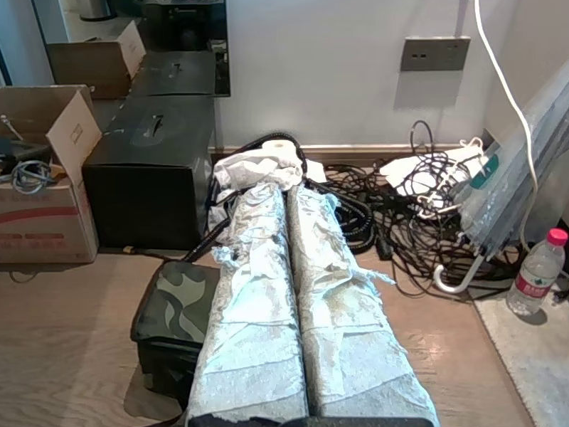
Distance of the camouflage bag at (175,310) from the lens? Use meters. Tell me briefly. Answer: From the viewpoint of this photo, the camouflage bag at (175,310) is 0.76 m away.
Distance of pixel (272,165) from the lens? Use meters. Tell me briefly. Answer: From the viewpoint of this photo, pixel (272,165) is 1.24 m away.
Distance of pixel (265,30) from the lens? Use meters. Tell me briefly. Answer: From the viewpoint of this photo, pixel (265,30) is 1.22 m away.
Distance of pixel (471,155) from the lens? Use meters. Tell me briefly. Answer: From the viewpoint of this photo, pixel (471,155) is 1.39 m away.
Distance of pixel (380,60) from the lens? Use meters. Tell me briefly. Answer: From the viewpoint of this photo, pixel (380,60) is 1.29 m away.
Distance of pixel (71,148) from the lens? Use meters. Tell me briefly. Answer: From the viewpoint of this photo, pixel (71,148) is 0.97 m away.
